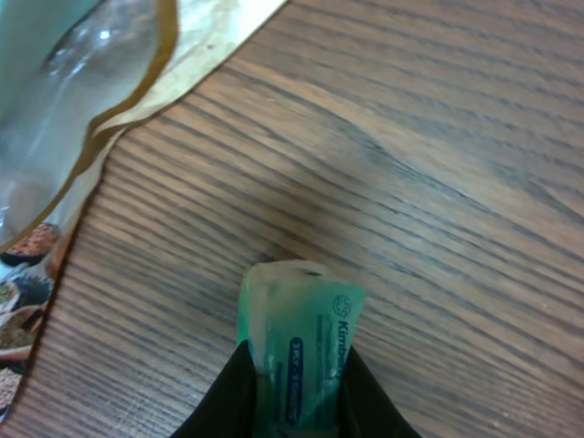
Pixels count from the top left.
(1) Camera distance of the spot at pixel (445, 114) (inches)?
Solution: About 5.0 in
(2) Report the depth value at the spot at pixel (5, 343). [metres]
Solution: About 0.119 m
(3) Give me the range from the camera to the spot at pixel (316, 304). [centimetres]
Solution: About 7.5 cm
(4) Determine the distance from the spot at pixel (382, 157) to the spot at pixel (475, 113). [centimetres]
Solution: About 3.4 cm
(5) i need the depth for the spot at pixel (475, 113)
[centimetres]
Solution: About 12.7 cm
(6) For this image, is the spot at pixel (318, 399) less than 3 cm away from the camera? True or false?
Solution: False
